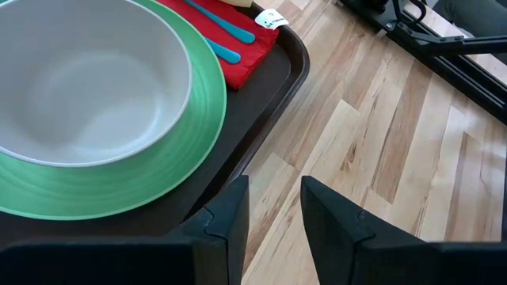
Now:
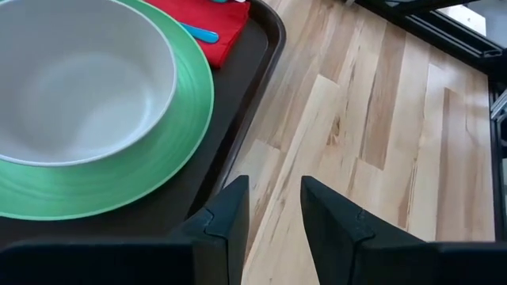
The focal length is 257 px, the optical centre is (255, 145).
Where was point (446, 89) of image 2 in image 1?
[465, 134]
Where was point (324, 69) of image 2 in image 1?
[347, 95]
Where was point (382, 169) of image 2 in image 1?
[391, 202]
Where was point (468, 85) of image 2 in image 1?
[487, 132]
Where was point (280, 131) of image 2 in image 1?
[297, 148]
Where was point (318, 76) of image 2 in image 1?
[341, 101]
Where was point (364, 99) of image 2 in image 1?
[382, 130]
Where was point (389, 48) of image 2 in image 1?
[413, 84]
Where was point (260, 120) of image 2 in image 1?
[279, 134]
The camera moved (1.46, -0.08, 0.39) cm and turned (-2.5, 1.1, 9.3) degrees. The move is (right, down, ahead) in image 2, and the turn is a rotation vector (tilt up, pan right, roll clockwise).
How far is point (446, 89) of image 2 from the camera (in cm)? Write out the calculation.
In image 1: (465, 134)
Lens distortion: small
With the camera's turn undone = (465, 134) rotated by (2.5, -1.1, -9.3) degrees = (453, 90)
Parallax in x = 453 − 446 = 7 px, too small to triangulate
Estimated depth ≈ 45.0 cm
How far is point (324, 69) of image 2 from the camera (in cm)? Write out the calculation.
In image 1: (347, 95)
Lens distortion: small
With the camera's turn undone = (347, 95) rotated by (2.5, -1.1, -9.3) degrees = (332, 70)
Parallax in x = 332 − 324 = 8 px, too small to triangulate
Estimated depth ≈ 39.4 cm
